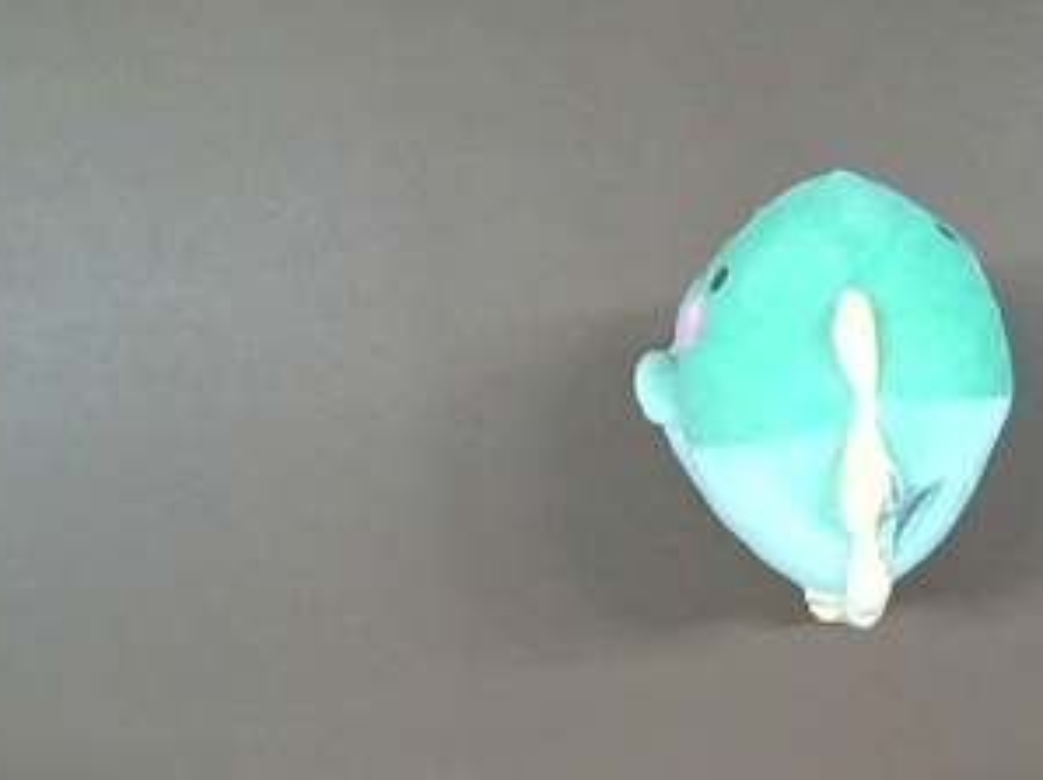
- 5 centimeters of clearance, enough for the green dinosaur plush near (x=831, y=386)?
[A] Yes
[B] No
- B
- For this image, determine the depth of the green dinosaur plush near (x=831, y=386).
[A] 105.3 centimeters
[B] 38.5 centimeters
[C] 174.2 centimeters
[D] 63.6 centimeters
- B
